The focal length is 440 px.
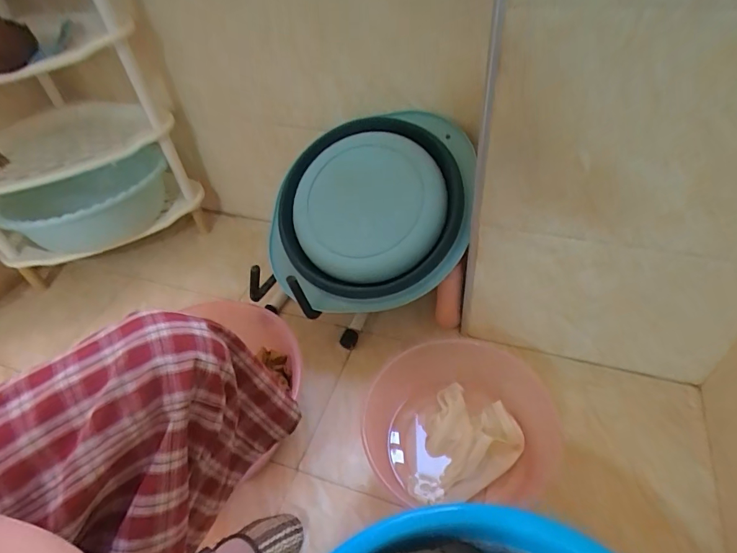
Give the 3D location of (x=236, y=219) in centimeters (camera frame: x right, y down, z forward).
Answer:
(-36.7, -16.0, 123.4)

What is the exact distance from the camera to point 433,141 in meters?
0.759

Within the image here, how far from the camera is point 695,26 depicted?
0.435 meters

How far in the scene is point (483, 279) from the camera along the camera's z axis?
779 millimetres

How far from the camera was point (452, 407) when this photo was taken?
74.9 centimetres

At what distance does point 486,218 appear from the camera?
2.291ft

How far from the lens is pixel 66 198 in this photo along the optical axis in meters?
1.110

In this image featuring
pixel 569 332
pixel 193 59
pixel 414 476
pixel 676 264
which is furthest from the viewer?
pixel 193 59

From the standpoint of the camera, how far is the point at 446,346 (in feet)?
2.474

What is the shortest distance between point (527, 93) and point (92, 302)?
1068 mm

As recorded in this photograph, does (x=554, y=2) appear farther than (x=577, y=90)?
No

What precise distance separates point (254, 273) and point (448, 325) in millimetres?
390

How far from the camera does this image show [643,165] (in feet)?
1.828

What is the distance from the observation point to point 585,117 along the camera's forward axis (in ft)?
1.796

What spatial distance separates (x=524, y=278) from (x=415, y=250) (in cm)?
18.6

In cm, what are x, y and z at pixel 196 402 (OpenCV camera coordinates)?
(-15.1, 11.0, 39.0)

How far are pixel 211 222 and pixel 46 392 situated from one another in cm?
94.9

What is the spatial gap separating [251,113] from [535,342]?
0.768 m

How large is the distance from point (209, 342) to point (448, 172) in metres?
0.526

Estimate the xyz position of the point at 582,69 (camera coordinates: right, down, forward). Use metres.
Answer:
(0.244, -0.237, 0.505)

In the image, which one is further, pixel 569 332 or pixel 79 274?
pixel 79 274

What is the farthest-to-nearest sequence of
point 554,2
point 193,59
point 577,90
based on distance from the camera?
point 193,59 > point 577,90 > point 554,2

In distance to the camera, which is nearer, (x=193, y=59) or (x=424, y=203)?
(x=424, y=203)
